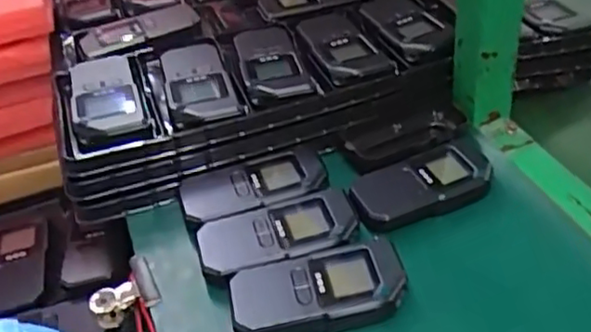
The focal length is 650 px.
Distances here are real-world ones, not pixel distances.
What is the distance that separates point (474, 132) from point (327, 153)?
5.06 inches

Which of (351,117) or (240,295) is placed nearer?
(240,295)

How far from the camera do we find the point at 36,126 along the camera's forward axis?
2.243 ft

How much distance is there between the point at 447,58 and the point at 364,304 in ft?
0.835

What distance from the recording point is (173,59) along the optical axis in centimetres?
60.6

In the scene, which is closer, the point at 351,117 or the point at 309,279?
the point at 309,279

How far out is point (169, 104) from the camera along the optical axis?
54.2cm

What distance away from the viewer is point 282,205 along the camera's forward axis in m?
0.503

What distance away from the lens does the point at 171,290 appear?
474 millimetres

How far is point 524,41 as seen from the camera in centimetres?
58.8

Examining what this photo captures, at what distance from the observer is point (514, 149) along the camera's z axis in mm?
544

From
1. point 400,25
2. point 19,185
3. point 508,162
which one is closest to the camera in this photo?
point 508,162

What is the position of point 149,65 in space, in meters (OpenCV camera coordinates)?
(-0.134, -0.093, 0.612)

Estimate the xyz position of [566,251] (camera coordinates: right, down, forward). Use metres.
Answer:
(0.193, 0.061, 0.450)

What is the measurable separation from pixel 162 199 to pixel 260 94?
0.384ft

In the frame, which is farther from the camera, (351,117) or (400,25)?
(400,25)

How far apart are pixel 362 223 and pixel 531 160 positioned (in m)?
0.154

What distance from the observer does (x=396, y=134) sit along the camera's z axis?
1.857 feet

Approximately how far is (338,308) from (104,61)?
1.075 feet

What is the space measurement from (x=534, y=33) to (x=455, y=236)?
0.241 metres

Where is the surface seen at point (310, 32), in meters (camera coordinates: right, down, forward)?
(0.016, -0.131, 0.632)

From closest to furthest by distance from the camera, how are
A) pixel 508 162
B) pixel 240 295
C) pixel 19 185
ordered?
pixel 240 295, pixel 508 162, pixel 19 185

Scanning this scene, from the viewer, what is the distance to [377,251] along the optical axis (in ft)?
1.498
